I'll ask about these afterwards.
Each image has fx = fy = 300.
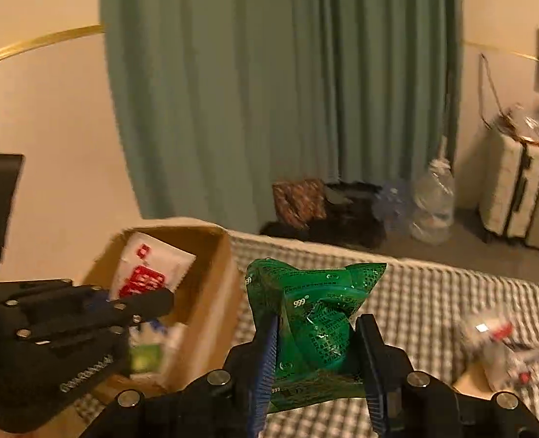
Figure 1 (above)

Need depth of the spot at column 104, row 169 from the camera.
67 cm
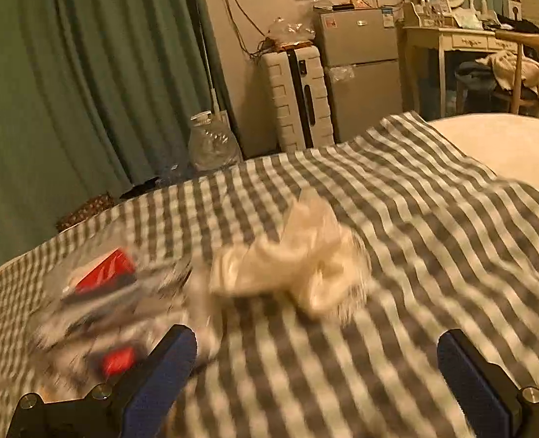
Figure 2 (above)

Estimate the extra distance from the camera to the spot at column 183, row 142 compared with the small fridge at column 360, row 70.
56 cm
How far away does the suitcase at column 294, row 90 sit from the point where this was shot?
136 cm
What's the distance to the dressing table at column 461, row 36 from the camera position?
115 cm
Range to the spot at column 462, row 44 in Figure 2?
117 cm
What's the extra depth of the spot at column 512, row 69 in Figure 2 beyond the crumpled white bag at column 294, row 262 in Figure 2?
74 cm
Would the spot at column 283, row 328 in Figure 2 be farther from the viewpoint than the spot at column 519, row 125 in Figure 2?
No
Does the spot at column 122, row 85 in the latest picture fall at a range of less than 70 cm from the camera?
No
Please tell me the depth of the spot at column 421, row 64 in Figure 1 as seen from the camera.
155 cm
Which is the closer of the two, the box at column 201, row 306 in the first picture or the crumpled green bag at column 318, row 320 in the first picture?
The crumpled green bag
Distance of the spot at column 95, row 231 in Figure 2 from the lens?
31 cm
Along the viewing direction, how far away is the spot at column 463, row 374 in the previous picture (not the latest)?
32 cm
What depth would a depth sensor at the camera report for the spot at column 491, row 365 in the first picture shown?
27 cm
